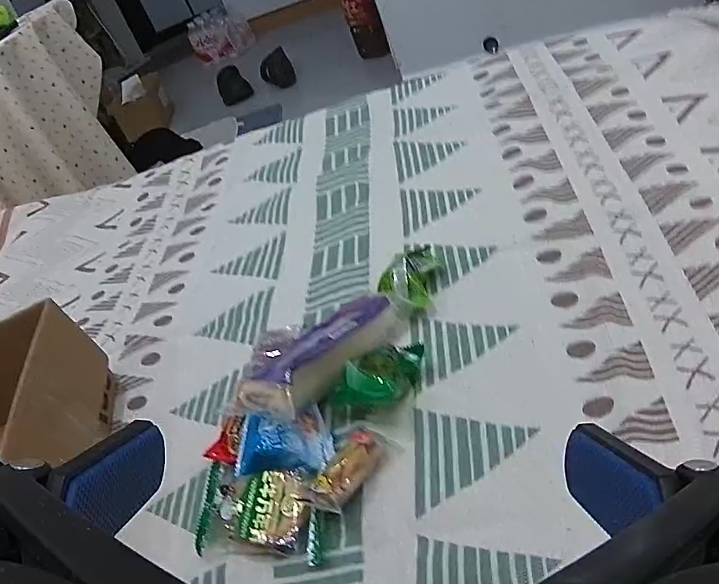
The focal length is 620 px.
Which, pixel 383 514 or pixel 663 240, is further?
pixel 663 240

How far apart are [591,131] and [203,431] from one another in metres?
0.40

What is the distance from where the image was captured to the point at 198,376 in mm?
463

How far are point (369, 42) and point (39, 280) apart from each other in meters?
1.55

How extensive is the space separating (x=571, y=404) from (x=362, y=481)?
0.12 metres

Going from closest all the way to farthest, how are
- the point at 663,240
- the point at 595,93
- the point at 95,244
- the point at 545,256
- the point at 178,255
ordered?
the point at 663,240 < the point at 545,256 < the point at 595,93 < the point at 178,255 < the point at 95,244

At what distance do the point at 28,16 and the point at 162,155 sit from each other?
0.80 metres

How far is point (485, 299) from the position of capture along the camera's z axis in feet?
1.37

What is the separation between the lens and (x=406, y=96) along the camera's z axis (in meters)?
0.69

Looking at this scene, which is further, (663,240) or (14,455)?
(663,240)

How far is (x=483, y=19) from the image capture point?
5.040 feet

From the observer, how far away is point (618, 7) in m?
1.48

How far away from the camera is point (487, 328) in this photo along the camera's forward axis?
399 millimetres

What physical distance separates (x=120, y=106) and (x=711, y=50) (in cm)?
204.8

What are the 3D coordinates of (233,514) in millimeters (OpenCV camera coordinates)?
(-71, 126, 332)

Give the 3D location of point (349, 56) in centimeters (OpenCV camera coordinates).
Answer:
(-3.7, -83.3, 211.2)

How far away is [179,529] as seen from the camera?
0.36 metres

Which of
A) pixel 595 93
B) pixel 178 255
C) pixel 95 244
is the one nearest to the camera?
pixel 595 93

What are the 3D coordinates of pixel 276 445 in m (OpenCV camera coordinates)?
(-0.048, 0.089, 0.353)

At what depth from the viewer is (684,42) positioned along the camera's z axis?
21.40 inches

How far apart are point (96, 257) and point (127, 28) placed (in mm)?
3042

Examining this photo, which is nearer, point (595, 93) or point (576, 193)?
point (576, 193)

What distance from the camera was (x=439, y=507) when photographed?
314 mm
